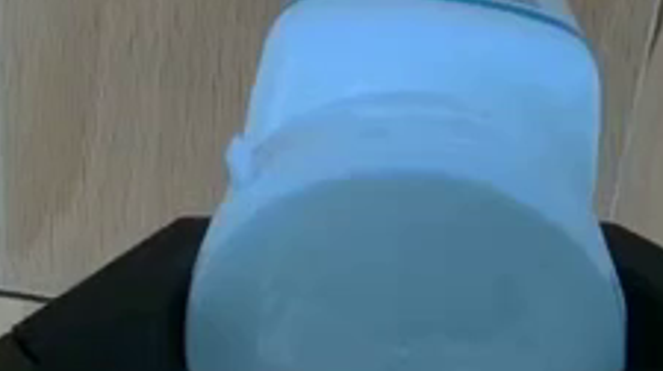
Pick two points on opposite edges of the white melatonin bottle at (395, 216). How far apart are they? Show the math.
Physical size: about 3.3 cm
Endpoints: (213, 216), (596, 216)
Size in the image = 596 - 213 = 383 px
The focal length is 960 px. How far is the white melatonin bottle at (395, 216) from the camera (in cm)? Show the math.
Depth = focal length * physical size / size in the image = 960 * 3.3 / 383 = 8.3 cm
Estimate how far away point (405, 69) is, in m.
0.097
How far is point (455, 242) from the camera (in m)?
0.078
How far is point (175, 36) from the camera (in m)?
0.165
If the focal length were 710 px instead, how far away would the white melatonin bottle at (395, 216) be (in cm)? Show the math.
Depth = focal length * physical size / size in the image = 710 * 3.3 / 383 = 6.1 cm
